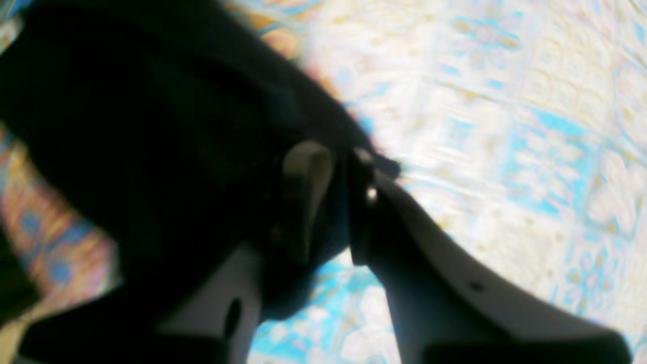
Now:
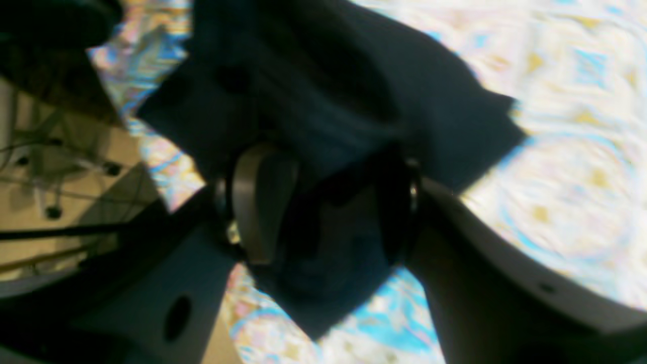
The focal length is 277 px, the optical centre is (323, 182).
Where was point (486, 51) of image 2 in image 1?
[384, 101]
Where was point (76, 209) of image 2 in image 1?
out of view
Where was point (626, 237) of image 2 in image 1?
hidden
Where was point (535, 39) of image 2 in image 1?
[422, 100]
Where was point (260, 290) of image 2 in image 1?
hidden
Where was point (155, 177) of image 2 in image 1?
out of view
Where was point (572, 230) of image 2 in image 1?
hidden
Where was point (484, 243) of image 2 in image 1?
on the gripper
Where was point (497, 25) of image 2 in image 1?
[396, 79]
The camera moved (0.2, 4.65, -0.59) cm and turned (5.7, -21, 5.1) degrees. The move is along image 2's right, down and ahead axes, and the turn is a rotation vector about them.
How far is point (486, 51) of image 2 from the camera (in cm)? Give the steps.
In image 1: (384, 101)
Lens distortion: small
Corrected for the turn = (384, 101) rotated by (-5.7, 21, -5.1) degrees = (494, 109)
Disparity in y = 109 - 51 = 58 px
Pixels from centre = 109 - 182 = -73 px
Depth = (focal length * move down - pixels from centre * move ahead) / disparity = (277 * 4.65 - (-73) * (-0.59)) / 58 = (1288.05 - 43.07) / 58 = 1244.98 / 58 = 21.5 cm
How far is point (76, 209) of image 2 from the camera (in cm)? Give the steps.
In image 1: out of view, so can't triangulate
Depth by eye ~ 107.8 cm
